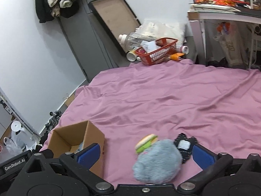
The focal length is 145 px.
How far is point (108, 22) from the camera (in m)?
0.718
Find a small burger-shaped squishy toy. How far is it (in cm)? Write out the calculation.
Pixel: (146, 143)
Edge pixels: (135, 151), (155, 135)
Apparent size = √((155 − 135)² + (151 − 135)²) = 26 px
Actual size ≈ 5.8 cm
Depth = focal length × actual size ÷ apparent size = 145 × 5.8 ÷ 26 = 32.3 cm
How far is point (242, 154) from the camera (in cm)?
25.1
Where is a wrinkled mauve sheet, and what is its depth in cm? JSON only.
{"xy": [180, 102], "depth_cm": 41.9}
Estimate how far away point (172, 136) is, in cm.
34.2
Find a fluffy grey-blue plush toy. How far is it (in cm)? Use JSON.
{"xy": [157, 161], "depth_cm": 23.9}
